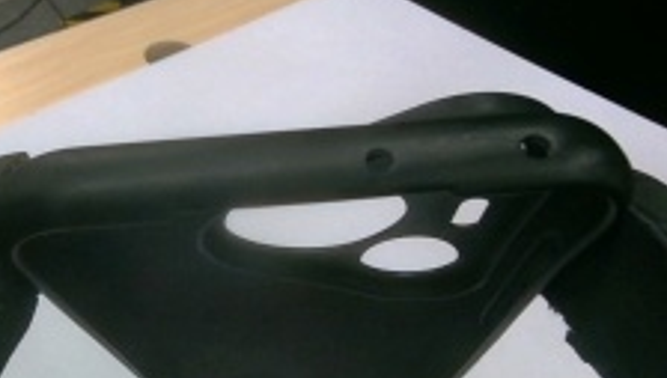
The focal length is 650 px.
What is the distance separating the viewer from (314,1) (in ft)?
2.01

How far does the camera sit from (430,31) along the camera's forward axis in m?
0.62

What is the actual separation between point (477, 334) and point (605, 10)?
1.08m

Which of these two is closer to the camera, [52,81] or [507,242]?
[507,242]

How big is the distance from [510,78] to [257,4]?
0.806 feet

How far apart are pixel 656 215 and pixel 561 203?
1.0 centimetres

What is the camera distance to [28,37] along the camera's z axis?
1624mm

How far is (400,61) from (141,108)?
239 millimetres

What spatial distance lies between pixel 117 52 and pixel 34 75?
0.07m

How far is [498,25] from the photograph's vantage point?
3.915ft

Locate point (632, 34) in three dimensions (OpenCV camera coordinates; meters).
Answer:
(0.448, -0.239, 1.054)

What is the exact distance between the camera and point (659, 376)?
84 millimetres

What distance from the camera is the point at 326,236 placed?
1.315ft

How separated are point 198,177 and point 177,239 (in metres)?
0.01

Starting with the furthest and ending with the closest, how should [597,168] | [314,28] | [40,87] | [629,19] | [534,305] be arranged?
1. [629,19]
2. [314,28]
3. [40,87]
4. [534,305]
5. [597,168]

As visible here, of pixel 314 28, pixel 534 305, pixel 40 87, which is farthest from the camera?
pixel 314 28

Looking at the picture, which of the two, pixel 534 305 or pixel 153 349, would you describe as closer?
pixel 153 349

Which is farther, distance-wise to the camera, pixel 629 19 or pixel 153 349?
pixel 629 19

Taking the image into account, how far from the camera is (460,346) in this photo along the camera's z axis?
0.340 ft

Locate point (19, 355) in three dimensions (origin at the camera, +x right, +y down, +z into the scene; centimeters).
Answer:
(-14.9, 8.0, 29.1)

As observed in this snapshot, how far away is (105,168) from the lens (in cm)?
7.5

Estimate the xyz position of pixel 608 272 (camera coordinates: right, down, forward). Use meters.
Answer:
(0.034, 0.010, 0.090)

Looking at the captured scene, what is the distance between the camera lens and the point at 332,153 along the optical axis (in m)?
0.08
